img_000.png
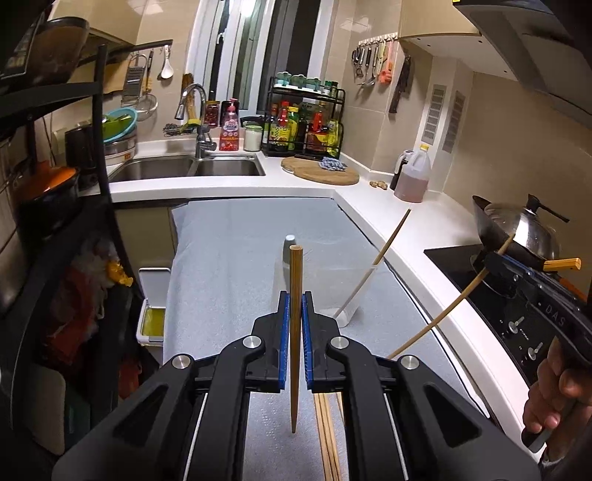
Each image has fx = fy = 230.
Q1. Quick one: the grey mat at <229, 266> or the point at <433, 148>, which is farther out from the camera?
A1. The point at <433, 148>

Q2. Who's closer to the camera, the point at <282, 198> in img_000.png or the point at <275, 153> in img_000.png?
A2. The point at <282, 198> in img_000.png

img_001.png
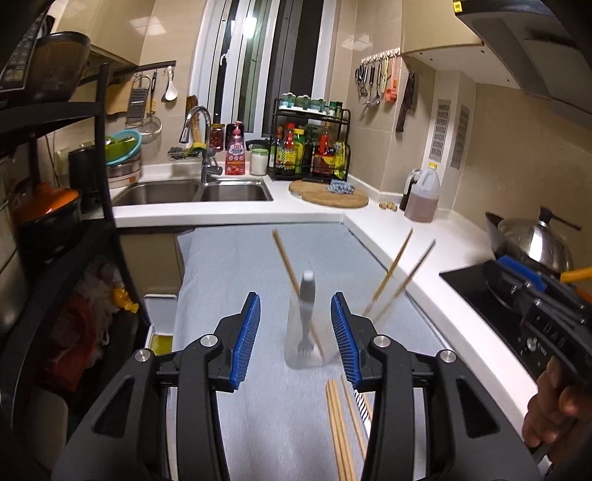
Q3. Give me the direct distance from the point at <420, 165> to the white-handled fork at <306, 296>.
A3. 97.4 centimeters

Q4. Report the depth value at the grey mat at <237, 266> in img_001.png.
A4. 53.6 centimeters

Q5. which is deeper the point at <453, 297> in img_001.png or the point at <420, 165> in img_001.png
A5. The point at <420, 165> in img_001.png

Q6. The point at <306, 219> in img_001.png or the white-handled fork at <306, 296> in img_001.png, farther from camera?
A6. The point at <306, 219> in img_001.png

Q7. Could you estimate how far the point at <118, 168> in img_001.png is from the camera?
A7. 80.0 centimeters

